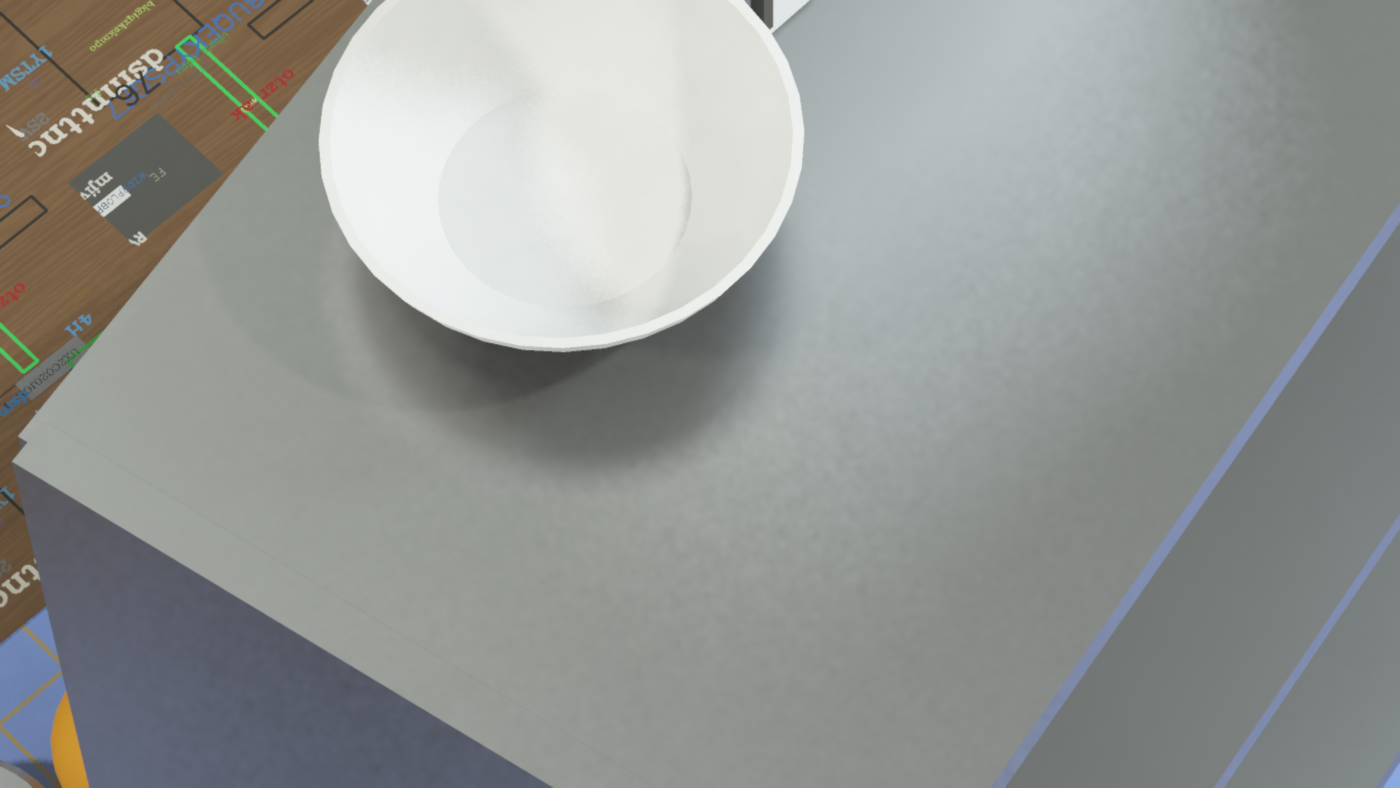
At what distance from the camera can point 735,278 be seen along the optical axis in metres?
1.59

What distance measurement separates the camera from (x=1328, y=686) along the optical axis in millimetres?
2166

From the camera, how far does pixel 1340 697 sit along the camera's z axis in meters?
2.16

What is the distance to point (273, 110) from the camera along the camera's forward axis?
9.949 feet

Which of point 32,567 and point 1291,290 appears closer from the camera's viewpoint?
point 1291,290

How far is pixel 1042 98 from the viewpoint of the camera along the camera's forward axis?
5.432 feet

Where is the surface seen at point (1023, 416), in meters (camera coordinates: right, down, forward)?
(0.089, 0.006, 1.606)

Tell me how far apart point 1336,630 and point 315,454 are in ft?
2.20

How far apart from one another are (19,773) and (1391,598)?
1.677 feet

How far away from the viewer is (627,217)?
1.63 metres

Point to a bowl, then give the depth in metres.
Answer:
(561, 161), 1.642 metres

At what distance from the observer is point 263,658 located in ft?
5.27

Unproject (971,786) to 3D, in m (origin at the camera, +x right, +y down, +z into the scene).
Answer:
(0.072, 0.104, 1.553)

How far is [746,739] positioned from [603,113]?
0.20m

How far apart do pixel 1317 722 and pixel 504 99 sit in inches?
24.22

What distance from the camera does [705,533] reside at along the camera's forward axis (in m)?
1.59

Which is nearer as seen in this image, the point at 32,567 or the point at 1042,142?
the point at 1042,142
